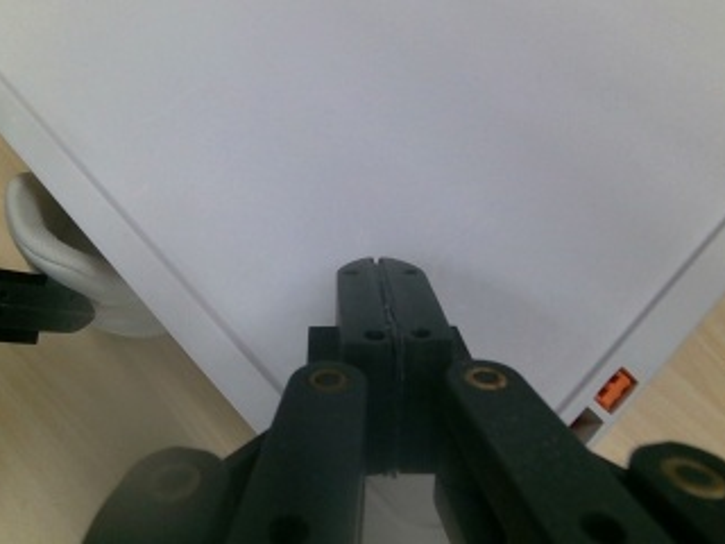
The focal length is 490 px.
more distant of the spot at pixel (216, 361) / the spot at pixel (669, 409): the spot at pixel (669, 409)
nearer of the spot at pixel (250, 329) and the spot at pixel (710, 64): the spot at pixel (250, 329)
nearer item, the spot at pixel (248, 397) vs the spot at pixel (175, 109): the spot at pixel (248, 397)
lens-to-spot at pixel (309, 82) distance: 133 mm
Euclidean the spot at pixel (710, 64)–the spot at pixel (216, 361): 151 mm
